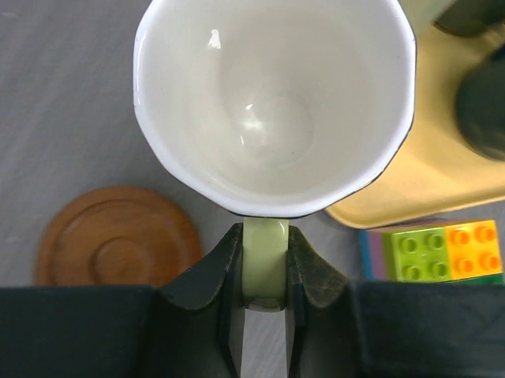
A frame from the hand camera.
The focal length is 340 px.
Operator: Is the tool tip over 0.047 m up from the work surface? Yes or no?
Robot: yes
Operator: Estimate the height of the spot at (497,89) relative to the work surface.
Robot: 0.050 m
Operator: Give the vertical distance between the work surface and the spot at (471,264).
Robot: 0.059 m
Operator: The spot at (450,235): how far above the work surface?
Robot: 0.057 m
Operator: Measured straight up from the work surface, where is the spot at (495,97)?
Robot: 0.047 m
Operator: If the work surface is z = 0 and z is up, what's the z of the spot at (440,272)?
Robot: 0.057 m
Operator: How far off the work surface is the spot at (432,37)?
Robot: 0.000 m
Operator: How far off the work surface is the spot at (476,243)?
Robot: 0.057 m
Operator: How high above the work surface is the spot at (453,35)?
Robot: 0.000 m
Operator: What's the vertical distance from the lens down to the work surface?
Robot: 0.245 m
